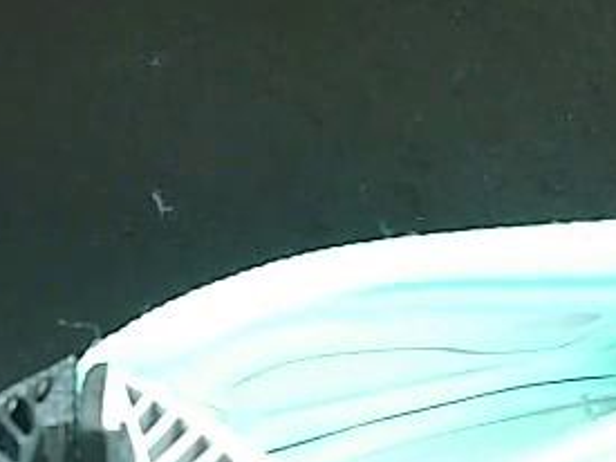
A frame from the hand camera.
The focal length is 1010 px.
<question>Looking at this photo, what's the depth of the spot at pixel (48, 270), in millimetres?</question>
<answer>298 millimetres.</answer>
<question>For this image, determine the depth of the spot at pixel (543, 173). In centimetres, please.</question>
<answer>30.8 centimetres.</answer>
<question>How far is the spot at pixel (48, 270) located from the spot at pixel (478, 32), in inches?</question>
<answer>5.8 inches.</answer>
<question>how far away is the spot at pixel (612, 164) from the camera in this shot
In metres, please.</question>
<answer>0.310 metres.</answer>
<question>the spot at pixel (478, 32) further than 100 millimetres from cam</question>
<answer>Yes.</answer>
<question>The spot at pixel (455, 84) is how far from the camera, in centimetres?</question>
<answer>31.0 centimetres.</answer>
